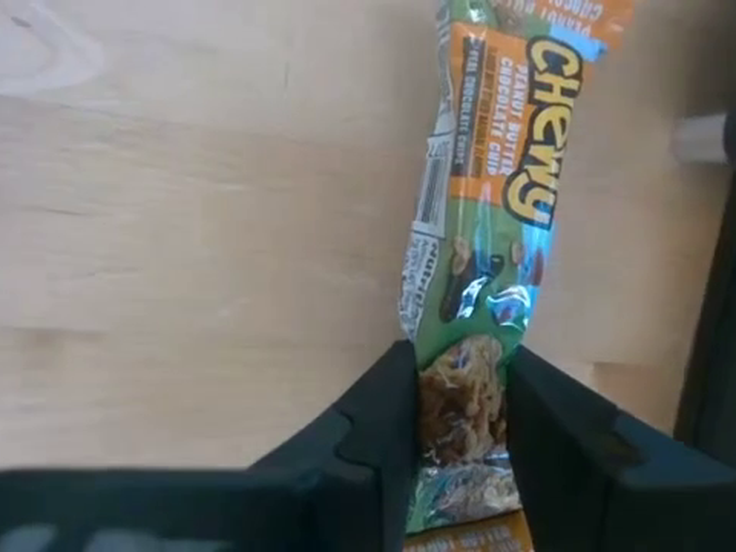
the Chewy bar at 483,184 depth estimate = 8.6 centimetres.
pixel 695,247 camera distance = 12.2 centimetres.
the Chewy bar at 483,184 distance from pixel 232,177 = 5.5 centimetres.
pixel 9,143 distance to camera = 10.4 centimetres.
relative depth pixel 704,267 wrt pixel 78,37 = 2.2 centimetres.
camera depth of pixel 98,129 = 10.5 centimetres.
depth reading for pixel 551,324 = 12.2 centimetres.
